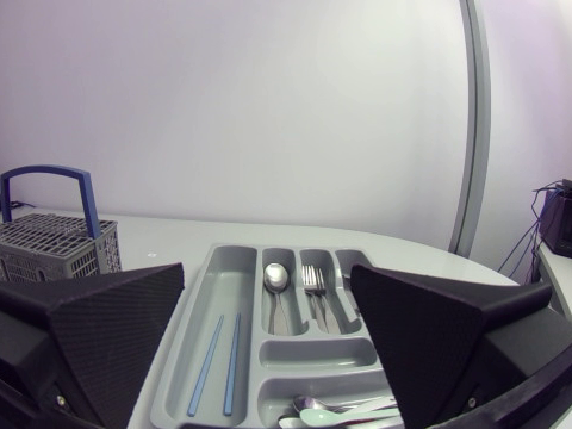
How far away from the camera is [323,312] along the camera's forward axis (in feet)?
1.267

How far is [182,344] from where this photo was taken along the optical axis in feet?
0.822

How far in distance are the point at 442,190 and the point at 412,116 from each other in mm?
285

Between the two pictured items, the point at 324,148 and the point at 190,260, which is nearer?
the point at 190,260

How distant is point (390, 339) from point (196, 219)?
80.1 cm

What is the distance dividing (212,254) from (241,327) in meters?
0.143

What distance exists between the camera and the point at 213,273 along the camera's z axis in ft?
1.448

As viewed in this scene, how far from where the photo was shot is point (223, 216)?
0.816m

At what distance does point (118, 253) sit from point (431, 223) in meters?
0.945

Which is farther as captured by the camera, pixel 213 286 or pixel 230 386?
pixel 213 286

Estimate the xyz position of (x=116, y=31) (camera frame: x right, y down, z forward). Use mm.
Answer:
(-551, -597, 606)

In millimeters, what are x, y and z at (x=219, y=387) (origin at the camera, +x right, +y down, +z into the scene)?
(-67, 186, 240)

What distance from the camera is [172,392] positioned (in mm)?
197

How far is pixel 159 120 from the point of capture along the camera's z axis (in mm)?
716

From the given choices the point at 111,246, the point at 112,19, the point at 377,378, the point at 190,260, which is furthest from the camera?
the point at 112,19

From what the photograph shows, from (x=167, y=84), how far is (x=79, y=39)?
439mm

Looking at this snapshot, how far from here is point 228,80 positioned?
70.1cm

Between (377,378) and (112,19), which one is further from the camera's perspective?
(112,19)

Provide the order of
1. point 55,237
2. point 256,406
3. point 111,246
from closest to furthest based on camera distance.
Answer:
1. point 256,406
2. point 55,237
3. point 111,246

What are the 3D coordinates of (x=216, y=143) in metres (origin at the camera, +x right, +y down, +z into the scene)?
(-0.202, -0.206, 0.752)

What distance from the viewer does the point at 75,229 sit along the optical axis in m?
0.304

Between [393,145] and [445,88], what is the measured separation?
30.3 cm

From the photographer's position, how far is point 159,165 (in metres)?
0.754
